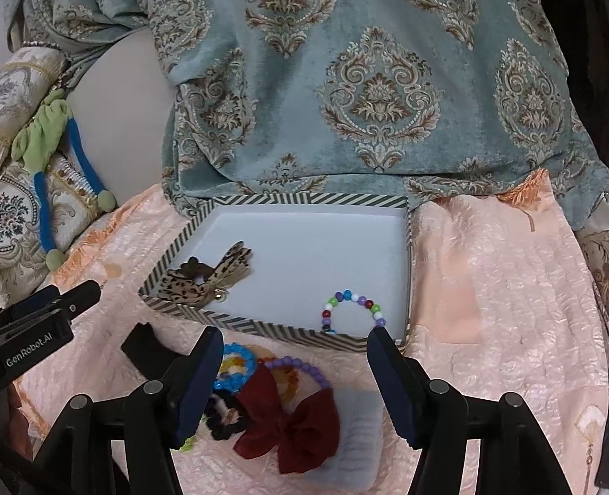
Give an estimate of the distance between pixel [214, 303] and pixel [110, 342]. (Unit: mm) Number only. -> 168
What's the 3D distance pixel [232, 239] to pixel [265, 64]? (Unit: mm) Number only. -> 315
Camera distance of pixel [232, 239]? (Unit: mm) Number only. -> 418
what is distance between pixel [90, 218] and pixel [322, 333]
(Unit: mm) Number only. -> 843
